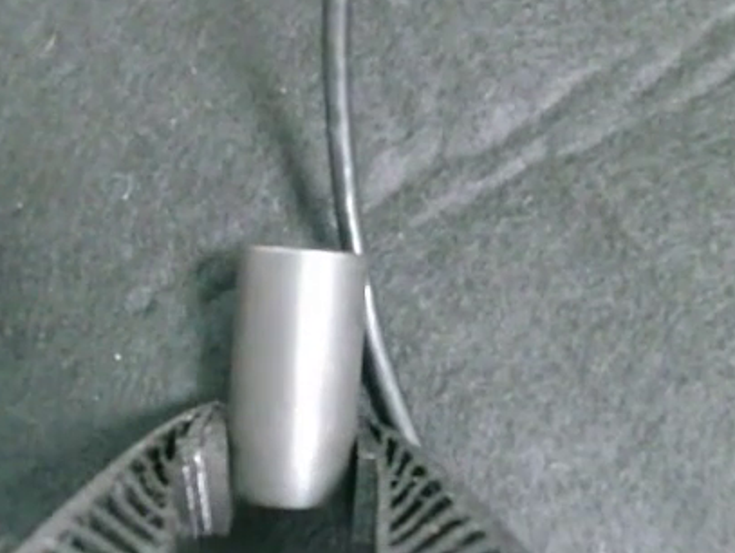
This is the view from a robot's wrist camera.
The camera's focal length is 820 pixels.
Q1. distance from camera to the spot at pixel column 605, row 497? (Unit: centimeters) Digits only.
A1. 11.7

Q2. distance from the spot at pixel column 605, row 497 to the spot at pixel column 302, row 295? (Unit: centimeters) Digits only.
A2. 5.1

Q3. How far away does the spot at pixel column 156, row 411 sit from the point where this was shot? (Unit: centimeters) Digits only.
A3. 12.4

